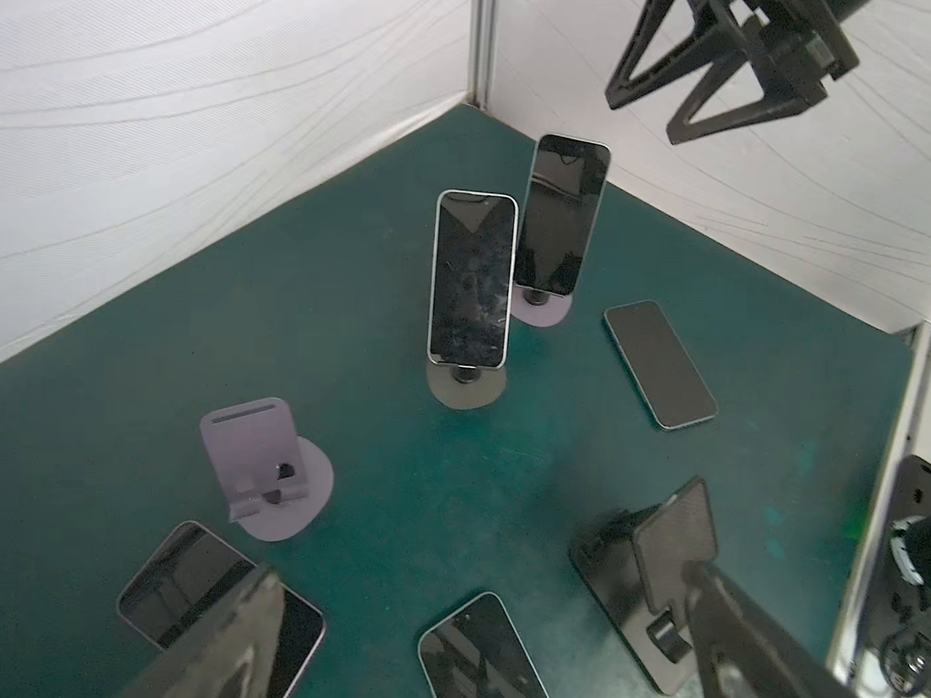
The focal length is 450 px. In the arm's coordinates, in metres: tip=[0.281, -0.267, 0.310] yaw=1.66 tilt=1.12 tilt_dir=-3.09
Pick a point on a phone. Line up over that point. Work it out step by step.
Phone: at (483, 678)
Where the gripper would land: (457, 673)
Gap right in the picture ≈ 0.020 m
Gap up in the picture ≈ -0.003 m
Picture right, in the arm's axes = (cos(yaw), sin(yaw)) = (cos(1.66), sin(1.66)) = (-0.089, 0.996)
Picture up, in the arm's axes = (-sin(yaw), cos(yaw)) = (-0.996, -0.089)
Move = gap right × picture right + gap up × picture up = 0.020 × (-0.089, 0.996) + (-0.003) × (-0.996, -0.089) = (0.001, 0.020) m
New position = tip + move = (0.281, -0.267) + (0.001, 0.020) = (0.282, -0.247) m
Length of the move = √(0.001² + 0.020²) = 0.02002 m
Lined up to begin with (within 0.02 m)? 0.02002 ≥ 0.02, so no
